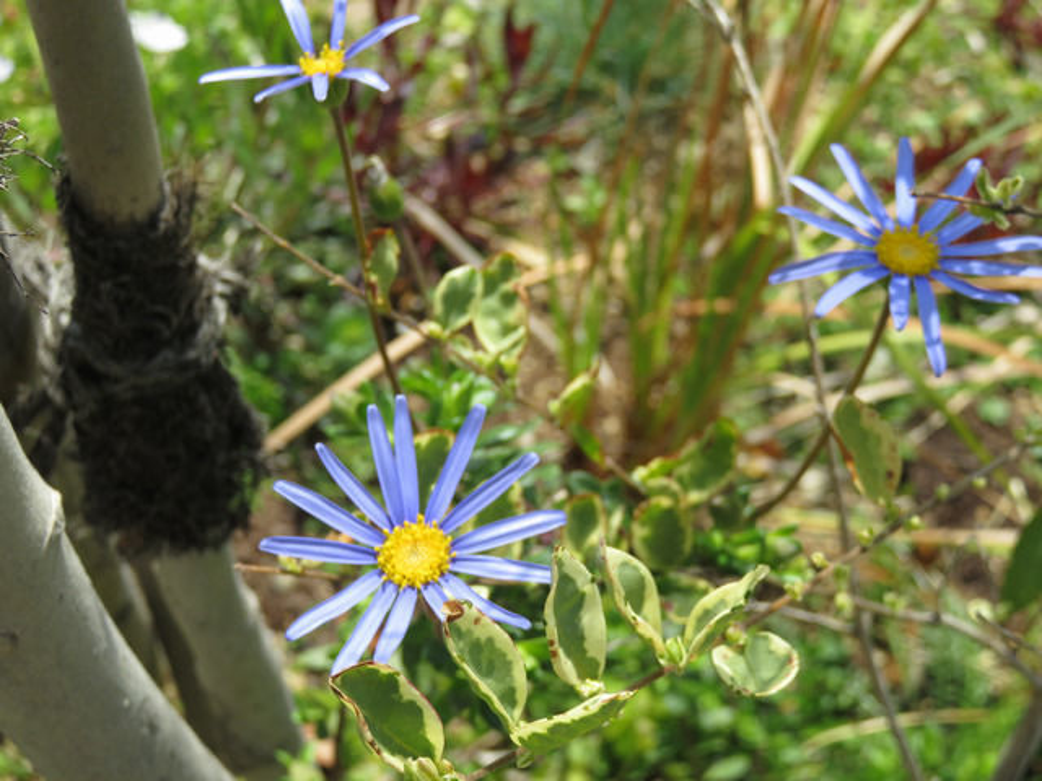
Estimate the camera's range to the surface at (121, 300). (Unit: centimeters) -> 20 cm
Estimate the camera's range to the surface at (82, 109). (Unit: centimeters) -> 17 cm
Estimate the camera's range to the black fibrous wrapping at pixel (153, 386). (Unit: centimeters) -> 20 cm
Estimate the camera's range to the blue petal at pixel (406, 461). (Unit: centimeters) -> 18 cm
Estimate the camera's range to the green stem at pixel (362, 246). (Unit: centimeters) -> 19 cm
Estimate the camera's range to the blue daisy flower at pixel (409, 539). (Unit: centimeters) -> 18 cm
